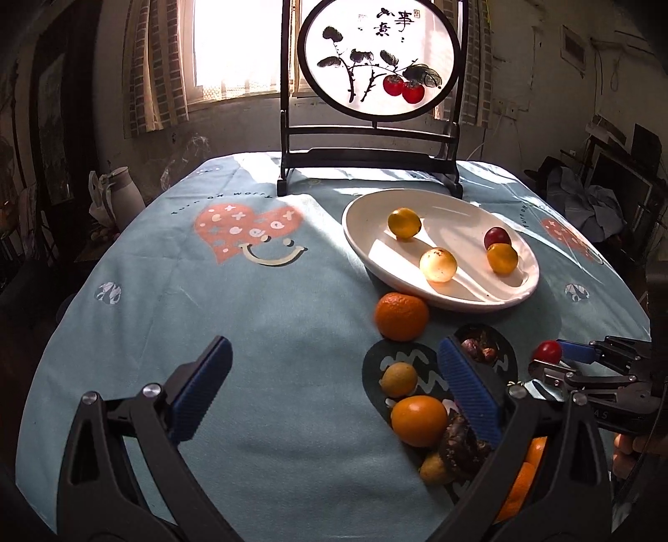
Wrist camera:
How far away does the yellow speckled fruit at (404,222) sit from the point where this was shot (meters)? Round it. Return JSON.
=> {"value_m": 0.29}
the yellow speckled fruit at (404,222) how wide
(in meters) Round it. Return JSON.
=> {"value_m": 0.04}
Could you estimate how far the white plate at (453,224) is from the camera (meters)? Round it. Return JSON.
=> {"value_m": 0.36}
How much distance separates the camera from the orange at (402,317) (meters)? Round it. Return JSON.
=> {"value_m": 0.19}
